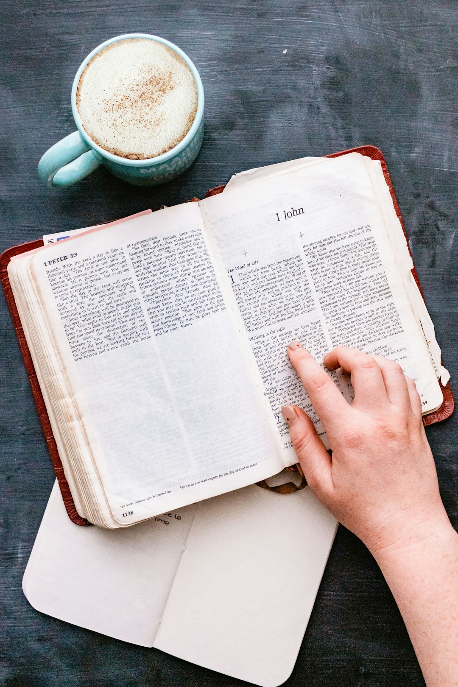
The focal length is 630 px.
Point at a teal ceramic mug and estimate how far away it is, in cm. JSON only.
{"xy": [126, 169], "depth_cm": 41.8}
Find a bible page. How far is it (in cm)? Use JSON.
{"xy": [154, 365], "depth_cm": 46.1}
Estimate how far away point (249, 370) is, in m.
0.464
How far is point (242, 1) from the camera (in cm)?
48.1
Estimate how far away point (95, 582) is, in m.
0.482
